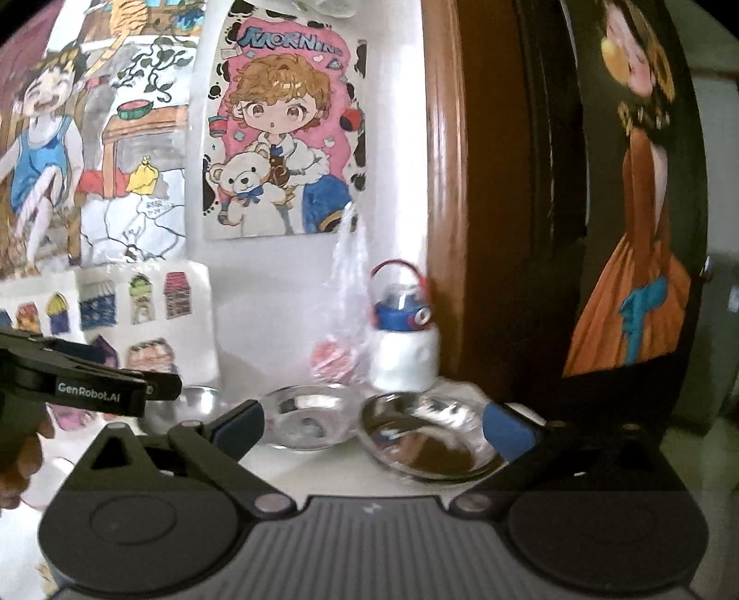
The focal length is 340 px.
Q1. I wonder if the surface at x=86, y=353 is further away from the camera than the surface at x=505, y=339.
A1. no

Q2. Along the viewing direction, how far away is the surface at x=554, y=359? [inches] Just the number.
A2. 27.7

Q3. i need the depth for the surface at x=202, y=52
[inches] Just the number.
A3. 12.6

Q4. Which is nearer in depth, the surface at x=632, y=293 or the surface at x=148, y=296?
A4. surface at x=148, y=296

